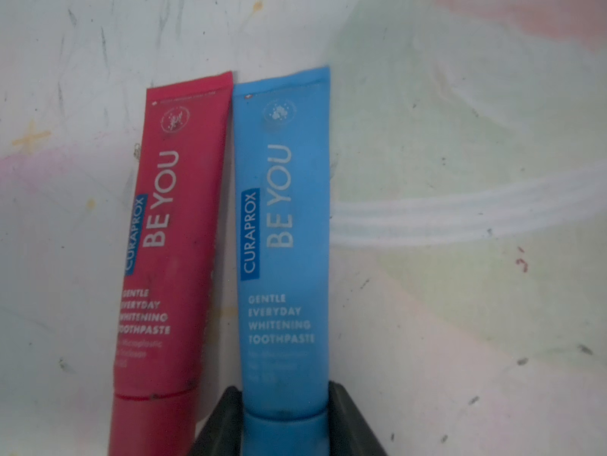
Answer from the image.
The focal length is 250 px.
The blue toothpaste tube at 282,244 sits 9.0 cm from the camera.
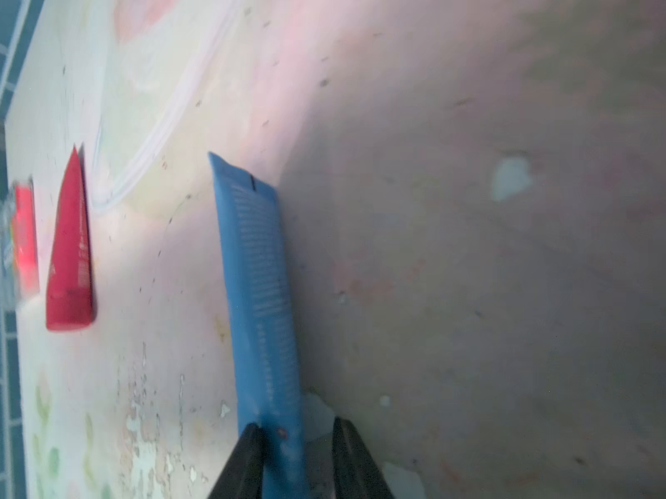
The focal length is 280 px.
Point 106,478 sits 18.9 cm from the camera.
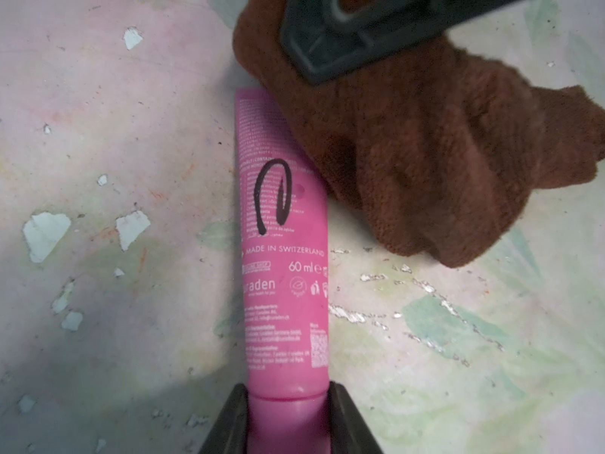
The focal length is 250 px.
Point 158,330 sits 9.7 cm from the camera.
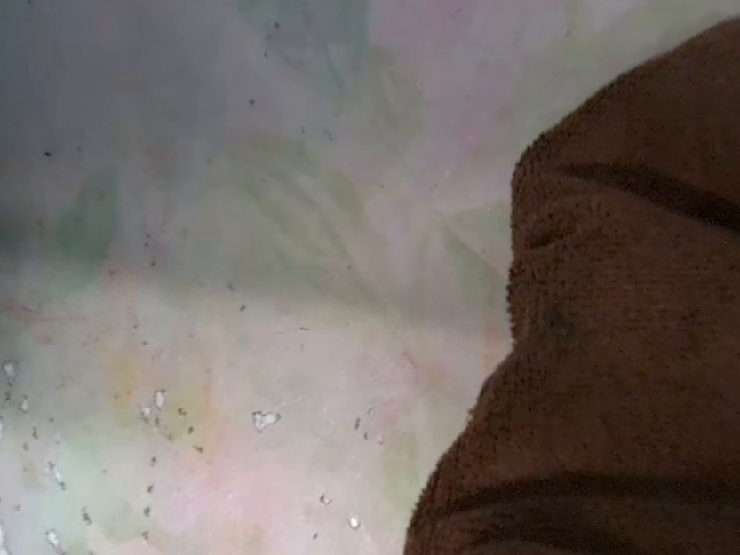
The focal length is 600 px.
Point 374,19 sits 14.5 cm from the camera.
